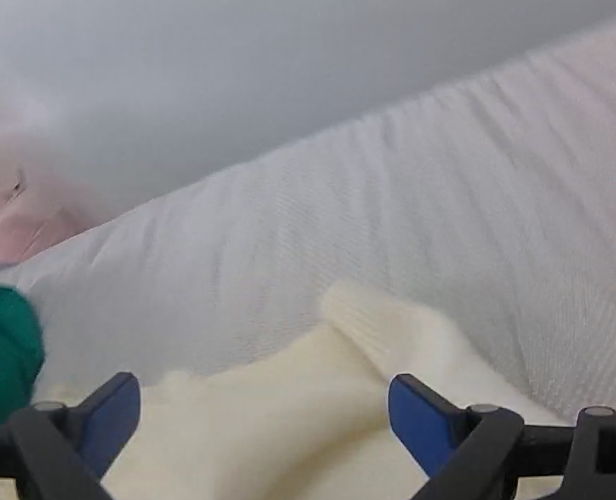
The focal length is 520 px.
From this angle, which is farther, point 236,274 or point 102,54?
point 102,54

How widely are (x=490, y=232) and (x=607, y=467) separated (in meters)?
0.33

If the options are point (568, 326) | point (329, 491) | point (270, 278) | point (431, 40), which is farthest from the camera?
point (431, 40)

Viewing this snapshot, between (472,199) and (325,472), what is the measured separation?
0.27 metres

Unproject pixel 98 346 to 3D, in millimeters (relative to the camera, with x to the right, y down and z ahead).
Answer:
(-214, 99, 511)

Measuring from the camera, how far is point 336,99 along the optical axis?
161.7cm

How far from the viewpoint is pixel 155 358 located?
452 millimetres

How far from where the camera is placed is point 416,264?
40.6 centimetres

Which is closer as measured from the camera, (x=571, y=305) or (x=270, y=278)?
(x=571, y=305)

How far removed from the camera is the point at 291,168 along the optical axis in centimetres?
61.4

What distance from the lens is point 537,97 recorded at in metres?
0.50

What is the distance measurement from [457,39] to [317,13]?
0.42 metres

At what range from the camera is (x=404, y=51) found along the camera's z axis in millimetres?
1510

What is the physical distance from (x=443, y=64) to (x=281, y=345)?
1.36 m

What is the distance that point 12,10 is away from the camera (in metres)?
1.49

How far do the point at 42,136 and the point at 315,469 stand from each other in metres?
1.90

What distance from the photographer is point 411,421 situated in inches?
4.58

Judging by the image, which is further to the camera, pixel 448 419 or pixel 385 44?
pixel 385 44

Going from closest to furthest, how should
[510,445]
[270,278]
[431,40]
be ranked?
[510,445] < [270,278] < [431,40]

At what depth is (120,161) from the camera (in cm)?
181.1

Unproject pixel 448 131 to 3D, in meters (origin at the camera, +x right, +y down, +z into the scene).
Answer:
(0.143, -0.120, 0.521)

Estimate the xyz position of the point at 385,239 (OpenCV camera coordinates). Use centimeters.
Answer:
(6.5, -0.9, 44.3)

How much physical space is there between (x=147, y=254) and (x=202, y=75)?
1.14m
